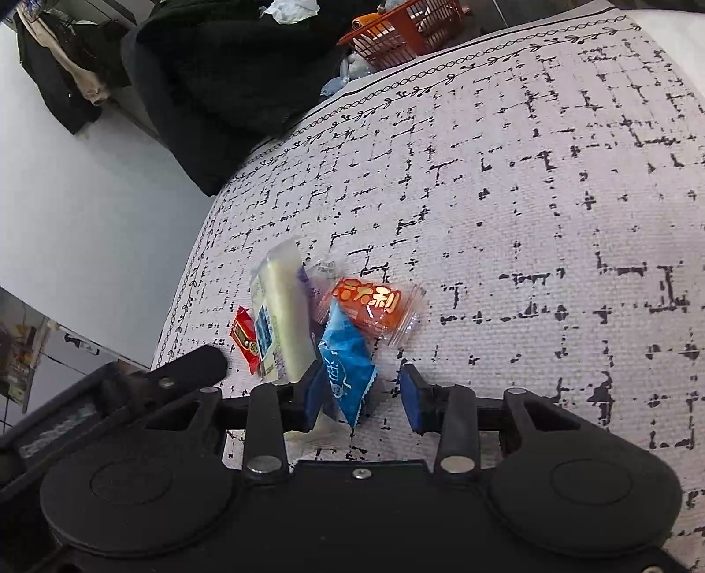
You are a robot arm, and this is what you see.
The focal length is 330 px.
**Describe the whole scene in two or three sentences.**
A black gripper reaches toward a small pile of wrapped snacks or sweets on a white cloth with a dark broken-line pattern. The wrappers include red, orange, blue and clear ones. Dark fabric and a red-orange plastic basket are visible in the background.

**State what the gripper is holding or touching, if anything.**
The gripper's jaws are open around the near side of the pile, and it doesn't appear to be gripping anything.

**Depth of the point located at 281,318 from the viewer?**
7.5 inches

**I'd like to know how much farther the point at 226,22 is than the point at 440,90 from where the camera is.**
3.5 inches

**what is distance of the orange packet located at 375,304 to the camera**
6.9 inches

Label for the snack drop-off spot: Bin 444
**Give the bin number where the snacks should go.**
The snacks should go in bin 444.

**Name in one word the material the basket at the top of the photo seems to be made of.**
Plastic

